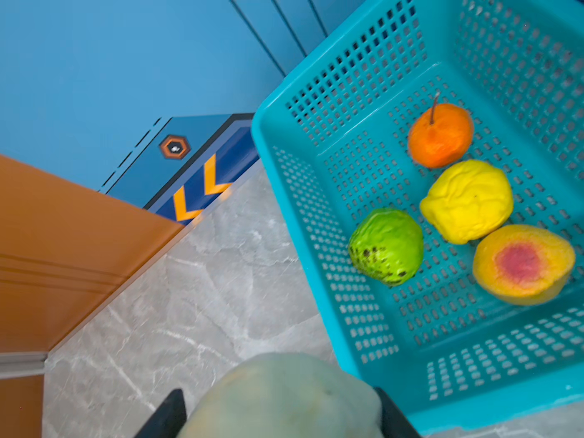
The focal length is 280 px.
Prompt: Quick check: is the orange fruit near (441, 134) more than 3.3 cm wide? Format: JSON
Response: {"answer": true}

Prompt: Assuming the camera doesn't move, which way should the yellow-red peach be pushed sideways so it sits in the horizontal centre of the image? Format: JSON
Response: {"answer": "left"}

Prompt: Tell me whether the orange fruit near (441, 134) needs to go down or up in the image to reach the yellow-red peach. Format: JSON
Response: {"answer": "down"}

